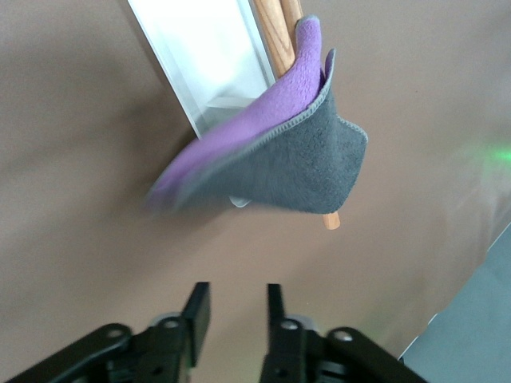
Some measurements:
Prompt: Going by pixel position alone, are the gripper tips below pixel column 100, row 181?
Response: Yes.

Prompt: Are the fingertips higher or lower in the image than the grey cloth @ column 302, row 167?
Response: Lower.

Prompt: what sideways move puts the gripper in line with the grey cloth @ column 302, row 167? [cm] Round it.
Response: Right 4 centimetres.

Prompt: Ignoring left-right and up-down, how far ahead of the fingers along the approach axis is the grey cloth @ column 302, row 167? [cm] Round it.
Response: Around 8 centimetres.

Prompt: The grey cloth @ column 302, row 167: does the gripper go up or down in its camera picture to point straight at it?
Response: Up.

